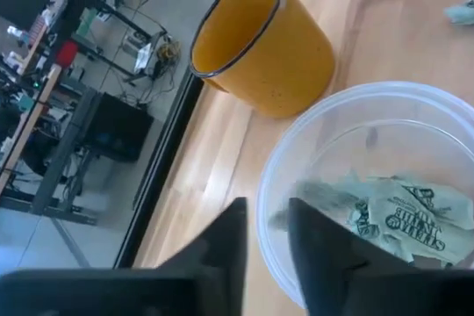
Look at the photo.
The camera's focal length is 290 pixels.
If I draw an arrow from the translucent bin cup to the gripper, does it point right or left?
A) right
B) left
B
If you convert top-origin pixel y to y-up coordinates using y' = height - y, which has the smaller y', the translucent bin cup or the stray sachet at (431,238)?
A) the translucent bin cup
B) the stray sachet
B
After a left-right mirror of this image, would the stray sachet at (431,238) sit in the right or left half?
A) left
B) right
A
